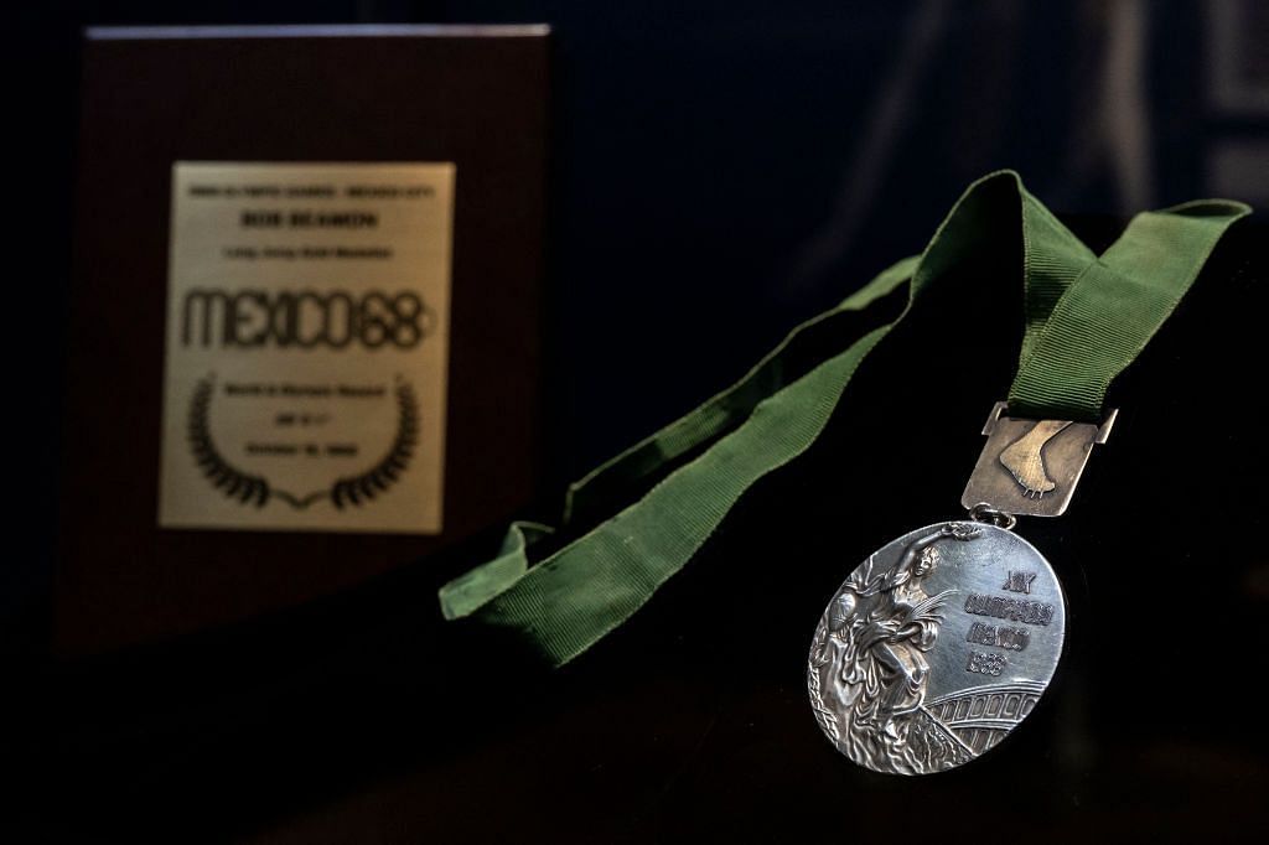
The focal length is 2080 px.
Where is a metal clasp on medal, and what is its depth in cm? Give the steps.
Pixel: (1029, 466)
Endpoints: (964, 507), (1117, 411)
Span in the image = √((1117 - 964)² + (507 - 411)²) = 181 px
Physical span ≈ 3.8 cm
Depth = focal length · physical span / span in the image = 2080 · 3.8 / 181 = 43.7 cm
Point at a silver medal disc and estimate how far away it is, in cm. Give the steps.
Pixel: (937, 648)
Endpoints: (833, 742), (1039, 551)
Span in the image = √((1039 - 833)² + (742 - 551)²) = 281 px
Physical span ≈ 5.8 cm
Depth = focal length · physical span / span in the image = 2080 · 5.8 / 281 = 42.9 cm
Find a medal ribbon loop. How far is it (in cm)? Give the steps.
Pixel: (813, 387)
Endpoints: (445, 616), (1238, 203)
Span in the image = √((1238 - 445)² + (616 - 203)²) = 894 px
Physical span ≈ 21.3 cm
Depth = focal length · physical span / span in the image = 2080 · 21.3 / 894 = 49.6 cm
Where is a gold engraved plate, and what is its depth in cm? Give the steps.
Pixel: (306, 347)
Endpoints: (294, 529), (321, 164)
Span in the image = √((321 - 294)² + (529 - 164)²) = 366 px
Physical span ≈ 13.5 cm
Depth = focal length · physical span / span in the image = 2080 · 13.5 / 366 = 76.7 cm
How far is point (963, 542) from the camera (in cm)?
44.1
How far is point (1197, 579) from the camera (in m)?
0.414
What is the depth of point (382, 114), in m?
0.763
